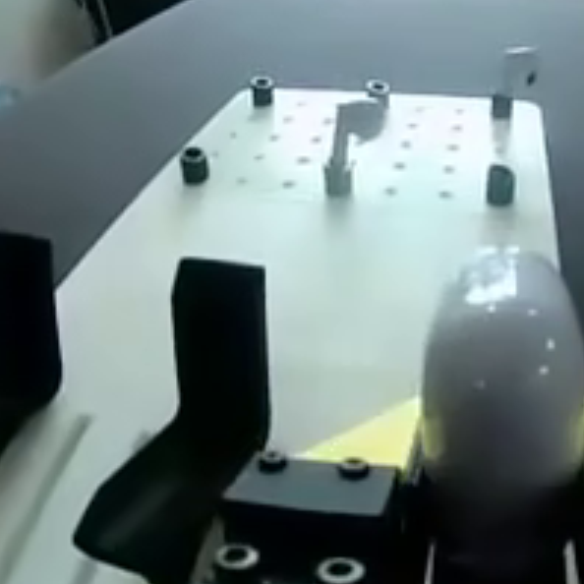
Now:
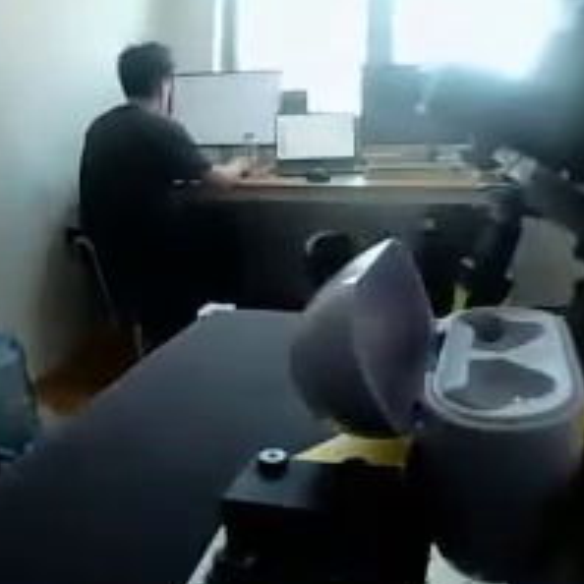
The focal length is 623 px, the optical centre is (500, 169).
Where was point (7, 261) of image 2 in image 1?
[10, 9]
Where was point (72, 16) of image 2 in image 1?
out of view
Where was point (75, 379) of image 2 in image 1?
hidden
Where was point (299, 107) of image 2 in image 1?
out of view
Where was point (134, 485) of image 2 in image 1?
[129, 98]
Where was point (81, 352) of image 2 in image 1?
hidden
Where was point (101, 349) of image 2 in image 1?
hidden
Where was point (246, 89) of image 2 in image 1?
out of view
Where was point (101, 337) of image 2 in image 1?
hidden
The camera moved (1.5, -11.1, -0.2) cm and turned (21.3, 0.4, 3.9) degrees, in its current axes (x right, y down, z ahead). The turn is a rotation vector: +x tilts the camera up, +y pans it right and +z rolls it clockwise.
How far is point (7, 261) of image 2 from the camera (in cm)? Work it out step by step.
Same point in image 1: (10, 9)
Lens distortion: too large to triangulate
Depth by eye: about 169.1 cm
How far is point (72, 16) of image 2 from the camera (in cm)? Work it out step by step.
Same point in image 1: out of view, so can't triangulate
Depth by eye: about 207.3 cm
